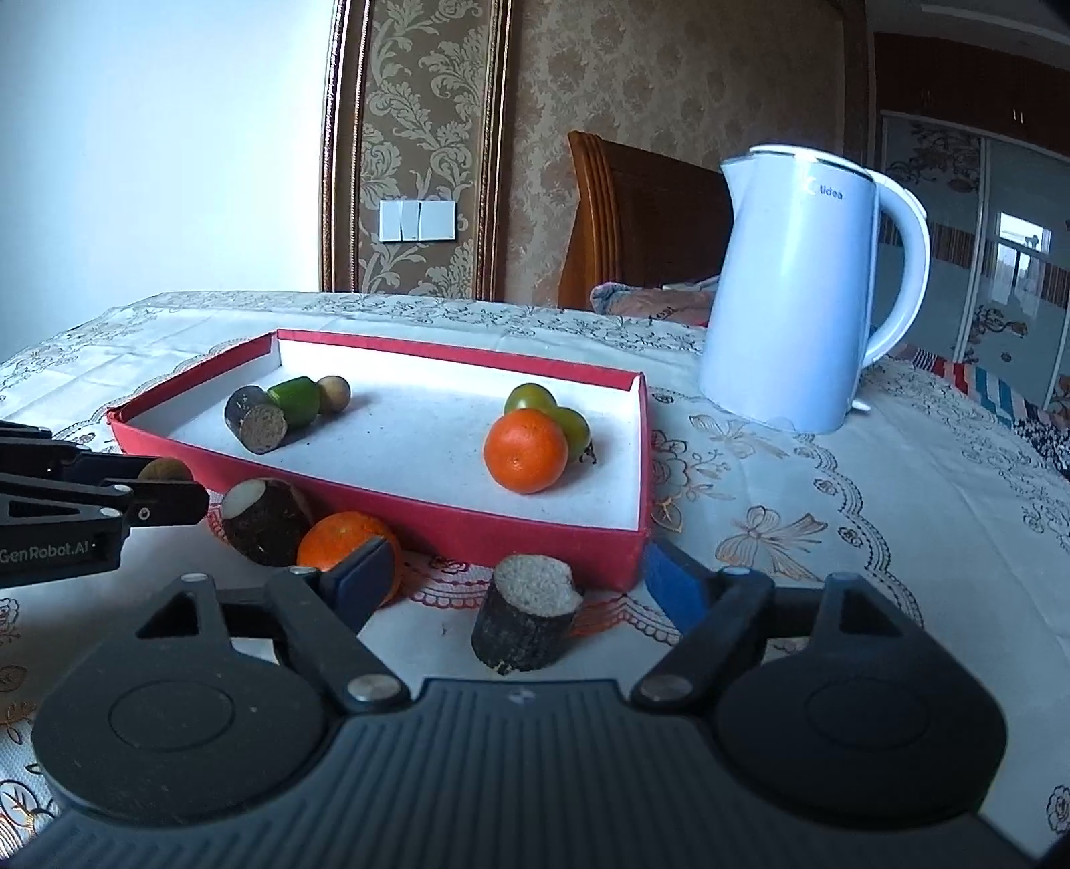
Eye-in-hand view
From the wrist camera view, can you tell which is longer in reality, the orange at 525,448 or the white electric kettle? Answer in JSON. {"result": "white electric kettle"}
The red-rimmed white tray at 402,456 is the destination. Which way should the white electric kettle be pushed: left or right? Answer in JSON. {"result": "left"}
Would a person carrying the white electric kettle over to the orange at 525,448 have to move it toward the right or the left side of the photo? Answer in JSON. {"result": "left"}
